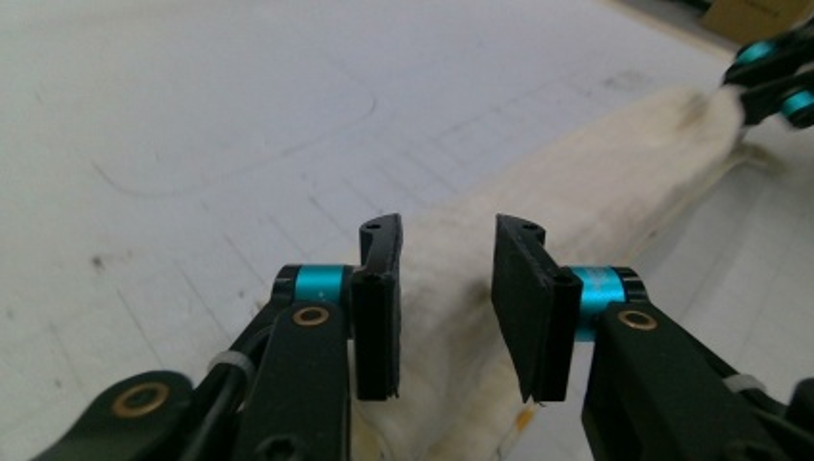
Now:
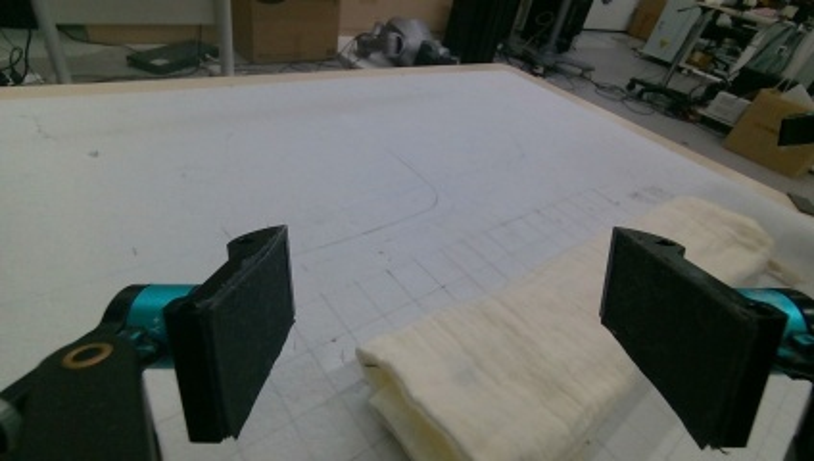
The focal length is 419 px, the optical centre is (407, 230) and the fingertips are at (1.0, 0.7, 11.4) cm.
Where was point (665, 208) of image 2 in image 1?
[642, 96]
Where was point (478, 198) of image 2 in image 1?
[426, 99]
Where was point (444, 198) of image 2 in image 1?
[384, 103]
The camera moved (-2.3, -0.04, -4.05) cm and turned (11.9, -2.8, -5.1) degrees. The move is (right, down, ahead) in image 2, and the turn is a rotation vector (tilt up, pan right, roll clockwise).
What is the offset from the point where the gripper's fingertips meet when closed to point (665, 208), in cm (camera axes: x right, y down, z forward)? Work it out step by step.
Match in image 1: (642, 96)
Lens distortion: small
Without the rotation = (642, 96) rotated by (-11.9, 2.8, 5.1) degrees = (667, 206)
Parallax in x = 667 - 665 = 2 px, too small to triangulate
Depth ~ 30.4 cm
Right of the camera ~ 18.9 cm
Down from the camera ~ -1.6 cm
Offset = (right, down, depth) - fingertips = (18.9, -1.6, 30.4) - (1.0, 0.7, 11.4) = (17.9, -2.3, 19.0) cm
Between the fingers? no
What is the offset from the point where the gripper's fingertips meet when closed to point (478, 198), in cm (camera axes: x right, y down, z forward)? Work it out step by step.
Match in image 1: (426, 99)
Lens distortion: small
Without the rotation = (426, 99) rotated by (-11.9, 2.8, 5.1) degrees = (453, 193)
Parallax in x = 453 - 478 = -25 px
Pixels from centre = 453 - 407 = 46 px
Depth = (focal length * move right - pixels from centre * move ahead) / parallax = (419 * (-2.3) - 46 * (-4.05)) / (-25) = (-963.7 - (-186.3)) / (-25) = -777.4 / (-25) = 31.1 cm
Right of the camera = (x - centre x) * depth / focal length = (478 - 407) * 31.1 / 419 = 5.3 cm
Down from the camera = (y - centre y) * depth / focal length = (198 - 230) * 31.1 / 419 = -2.4 cm
Offset = (right, down, depth) - fingertips = (5.3, -2.4, 31.1) - (1.0, 0.7, 11.4) = (4.3, -3.1, 19.7) cm
Between the fingers? no
